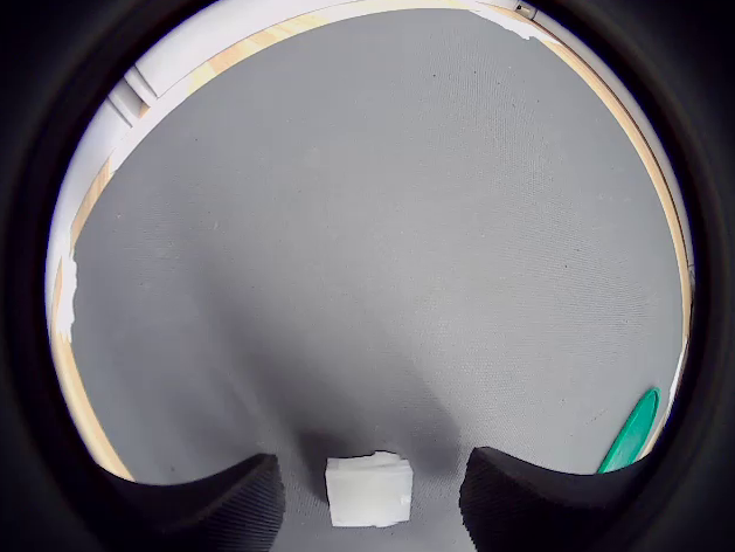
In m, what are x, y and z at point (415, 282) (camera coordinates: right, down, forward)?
(0.013, 0.002, 0.091)

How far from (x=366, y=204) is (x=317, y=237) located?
17 mm

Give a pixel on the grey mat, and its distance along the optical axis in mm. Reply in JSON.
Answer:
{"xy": [390, 230], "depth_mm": 93}

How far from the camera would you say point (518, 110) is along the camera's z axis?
0.101 meters

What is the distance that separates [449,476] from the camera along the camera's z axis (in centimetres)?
8.2

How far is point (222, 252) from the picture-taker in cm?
9.1

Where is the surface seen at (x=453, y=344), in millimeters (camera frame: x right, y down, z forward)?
(24, 19, 89)

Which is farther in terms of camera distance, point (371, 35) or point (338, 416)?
point (371, 35)

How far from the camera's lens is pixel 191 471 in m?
0.079

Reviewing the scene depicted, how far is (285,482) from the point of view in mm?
81

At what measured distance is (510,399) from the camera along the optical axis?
0.086m

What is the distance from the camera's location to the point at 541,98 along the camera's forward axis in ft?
0.341

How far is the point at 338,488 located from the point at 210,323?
0.202ft

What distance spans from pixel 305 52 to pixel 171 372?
0.139 meters

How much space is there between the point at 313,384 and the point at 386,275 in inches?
1.42

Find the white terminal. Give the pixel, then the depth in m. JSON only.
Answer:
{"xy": [367, 491], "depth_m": 0.073}

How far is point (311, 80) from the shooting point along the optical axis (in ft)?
0.331
